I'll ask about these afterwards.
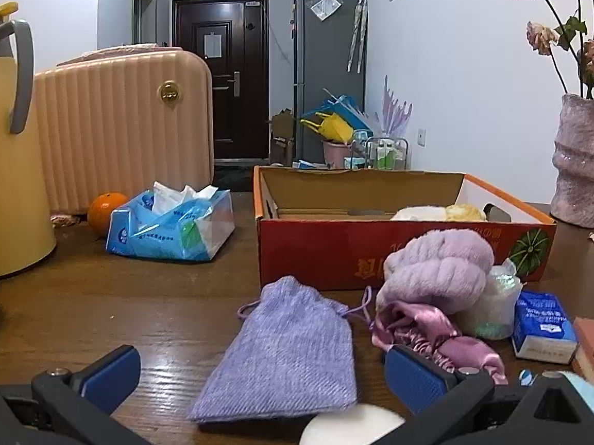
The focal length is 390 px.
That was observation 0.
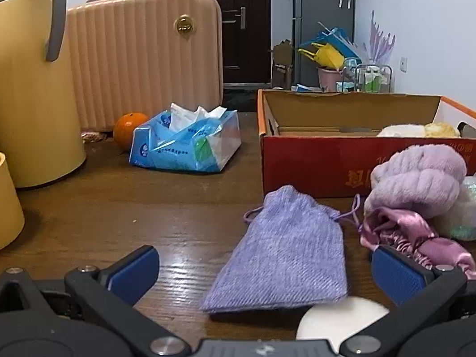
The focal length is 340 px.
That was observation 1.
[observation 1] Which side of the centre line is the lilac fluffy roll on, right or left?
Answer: right
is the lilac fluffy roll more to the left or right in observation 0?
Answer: right
